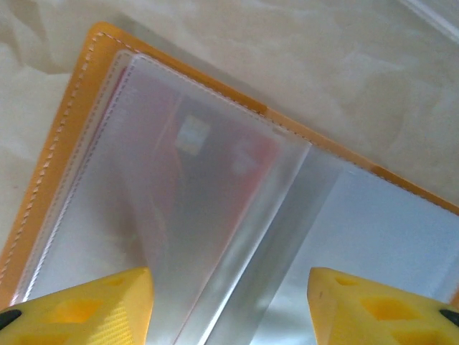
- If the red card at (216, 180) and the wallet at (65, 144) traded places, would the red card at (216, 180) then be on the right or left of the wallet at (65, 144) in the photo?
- left
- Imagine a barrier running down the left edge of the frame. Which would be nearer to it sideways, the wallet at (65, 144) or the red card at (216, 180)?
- the wallet
